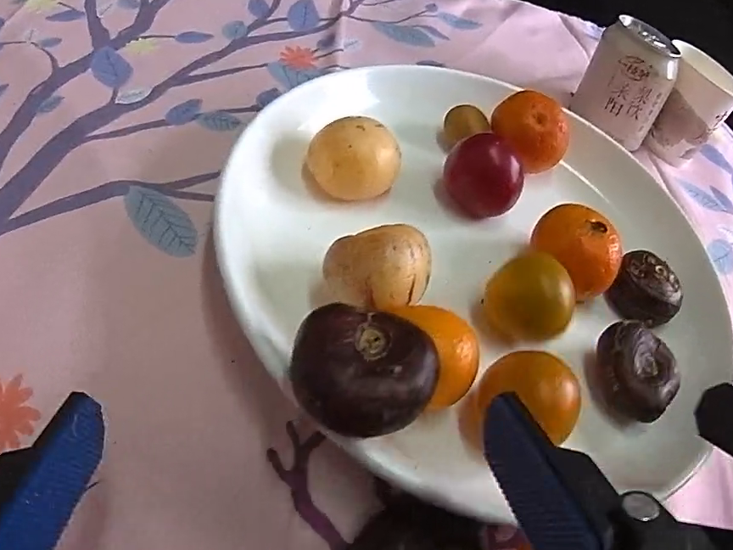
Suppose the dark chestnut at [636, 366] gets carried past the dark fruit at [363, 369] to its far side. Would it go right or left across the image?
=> left
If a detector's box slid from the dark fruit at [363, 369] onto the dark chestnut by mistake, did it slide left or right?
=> right
